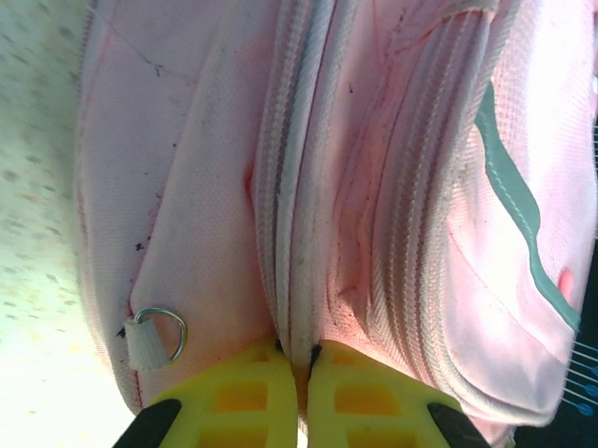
<question>Along the viewing direction, how far away is pixel (11, 86)?</question>
<answer>approx. 12.2 cm</answer>
<question>From where the camera sits, does pixel (180, 365) lie nearer than pixel (290, 376)? Reply YES or NO.</question>
<answer>NO</answer>
<question>Is pixel (65, 369) more remote from the camera than pixel (191, 305)? Reply YES or NO.</question>
<answer>YES</answer>
<question>What's the depth of pixel (41, 194) in this frame?</question>
<answer>approx. 13.3 cm</answer>
<question>Is the camera more than 20 cm away from pixel (179, 256)? Reply YES or NO.</question>
<answer>NO</answer>
